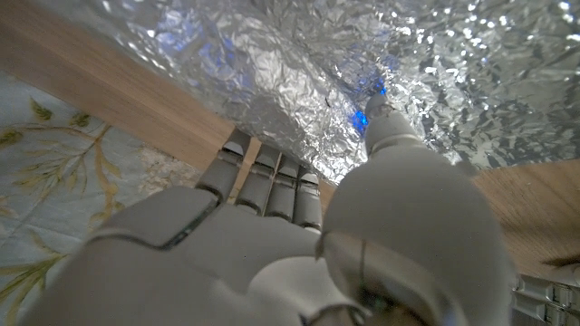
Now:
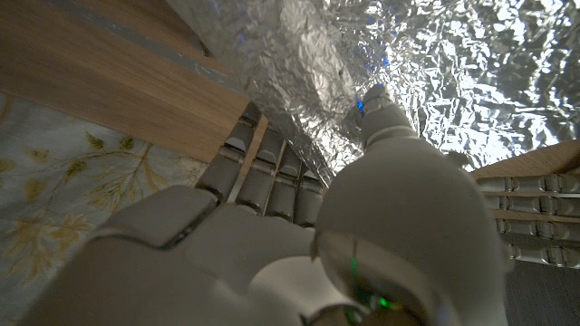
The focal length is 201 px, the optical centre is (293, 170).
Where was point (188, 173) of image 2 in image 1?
[149, 166]
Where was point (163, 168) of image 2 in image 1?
[119, 157]
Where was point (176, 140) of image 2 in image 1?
[136, 129]
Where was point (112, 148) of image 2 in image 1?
[61, 122]
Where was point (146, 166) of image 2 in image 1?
[98, 150]
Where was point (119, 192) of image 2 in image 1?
[56, 176]
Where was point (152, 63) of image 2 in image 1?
[86, 39]
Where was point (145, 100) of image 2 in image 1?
[90, 80]
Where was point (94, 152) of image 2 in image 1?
[37, 123]
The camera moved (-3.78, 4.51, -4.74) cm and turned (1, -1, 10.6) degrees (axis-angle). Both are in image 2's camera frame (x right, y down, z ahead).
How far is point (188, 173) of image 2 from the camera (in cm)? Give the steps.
Match in image 1: (149, 166)
Lens distortion: small
With the camera's turn undone = (149, 166) rotated by (-1, 1, -10.6) degrees = (156, 195)
Parallax in x = 156 - 188 = -32 px
Pixels from centre = 156 - 293 = -137 px
Depth = (focal length * move right - pixels from centre * move ahead) / parallax = (201 * (-3.78) - (-137) * (-4.74)) / (-32) = (-759.78 - 649.38) / (-32) = -1409.16 / (-32) = 44.0 cm
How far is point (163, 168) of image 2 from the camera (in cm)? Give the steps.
Match in image 1: (119, 157)
Lens distortion: small
With the camera's turn undone = (119, 157) rotated by (-1, 1, -10.6) degrees = (126, 192)
Parallax in x = 126 - 163 = -37 px
Pixels from centre = 126 - 293 = -167 px
Depth = (focal length * move right - pixels from centre * move ahead) / parallax = (201 * (-3.78) - (-167) * (-4.74)) / (-37) = (-759.78 - 791.58) / (-37) = -1551.36 / (-37) = 41.9 cm
